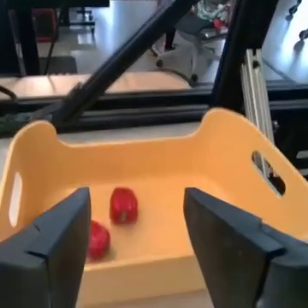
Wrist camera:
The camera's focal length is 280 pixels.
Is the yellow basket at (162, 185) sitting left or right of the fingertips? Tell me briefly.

Confirmed: right.

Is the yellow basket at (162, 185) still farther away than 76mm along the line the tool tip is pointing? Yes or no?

yes

